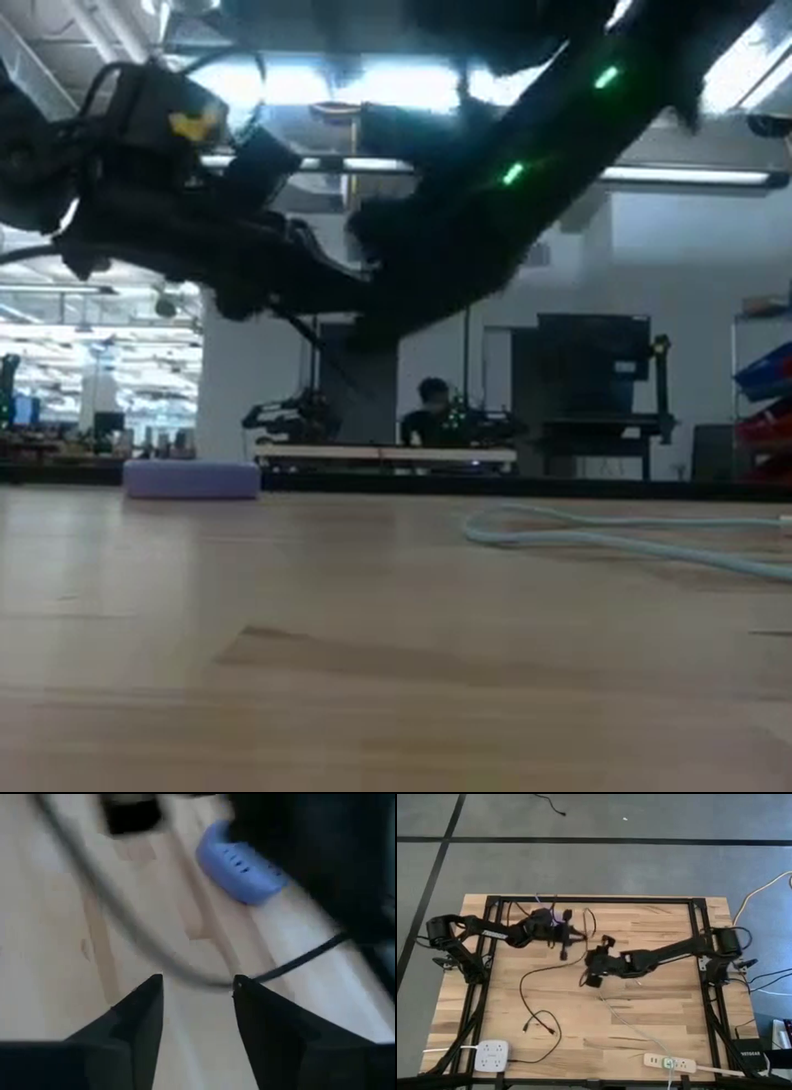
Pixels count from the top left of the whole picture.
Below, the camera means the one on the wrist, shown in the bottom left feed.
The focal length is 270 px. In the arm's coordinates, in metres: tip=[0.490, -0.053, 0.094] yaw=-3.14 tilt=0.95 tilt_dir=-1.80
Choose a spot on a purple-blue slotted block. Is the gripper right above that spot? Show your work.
Purple-blue slotted block: at (238, 869)
Where the gripper would land: (143, 1039)
Error right in the picture ≈ 0.085 m
Error up in the picture ≈ 0.174 m
Picture right, in the arm's axes = (cos(yaw), sin(yaw)) = (cos(-3.14), sin(-3.14)) = (-1.000, -0.002)
Picture up, in the arm's axes = (-sin(yaw), cos(yaw)) = (0.002, -1.000)
Move = error right * picture right + error up * picture up = 0.085 * (-1.000, -0.002) + 0.174 * (0.002, -1.000) = (-0.085, -0.174) m
New position = tip + move = (0.490, -0.053) + (-0.085, -0.174) = (0.405, -0.227) m
Distance to move = sqrt((-0.085)^2 + (-0.174)^2) = 0.194 m
Lined up (within 0.02 m)? 0.194 >= 0.02, so no
